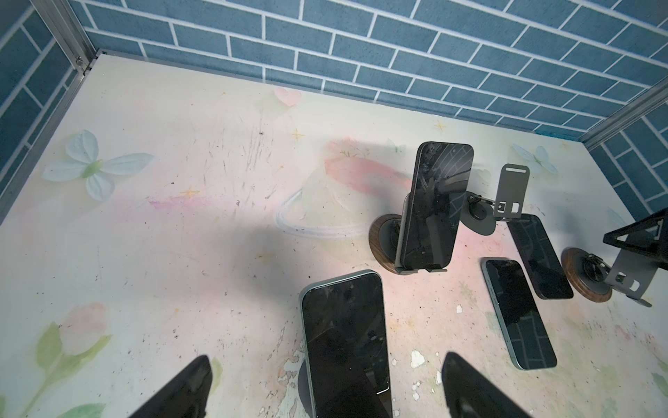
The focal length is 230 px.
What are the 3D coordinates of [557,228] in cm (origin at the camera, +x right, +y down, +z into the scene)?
(46.8, -0.1, 47.0)

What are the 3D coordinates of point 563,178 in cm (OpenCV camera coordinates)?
(56.0, -11.1, 55.0)

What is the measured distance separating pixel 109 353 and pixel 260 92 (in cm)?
42.6

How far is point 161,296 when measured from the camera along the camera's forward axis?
0.886ft

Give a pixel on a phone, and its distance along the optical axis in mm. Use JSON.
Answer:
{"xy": [345, 336], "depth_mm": 186}

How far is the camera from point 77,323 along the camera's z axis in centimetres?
24.3

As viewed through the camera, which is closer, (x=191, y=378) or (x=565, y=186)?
(x=191, y=378)

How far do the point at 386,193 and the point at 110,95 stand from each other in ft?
1.546

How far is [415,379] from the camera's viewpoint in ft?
0.949

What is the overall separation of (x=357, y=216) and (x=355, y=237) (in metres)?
0.035

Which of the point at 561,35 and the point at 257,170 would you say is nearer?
the point at 257,170

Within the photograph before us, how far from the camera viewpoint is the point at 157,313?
0.262 metres

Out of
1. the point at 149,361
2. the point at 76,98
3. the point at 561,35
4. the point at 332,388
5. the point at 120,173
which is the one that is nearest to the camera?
the point at 332,388

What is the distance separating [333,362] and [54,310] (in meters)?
0.297

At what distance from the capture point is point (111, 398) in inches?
8.85

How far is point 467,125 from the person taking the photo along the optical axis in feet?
1.816

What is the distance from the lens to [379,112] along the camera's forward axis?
0.500 metres

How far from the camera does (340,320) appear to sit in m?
0.184
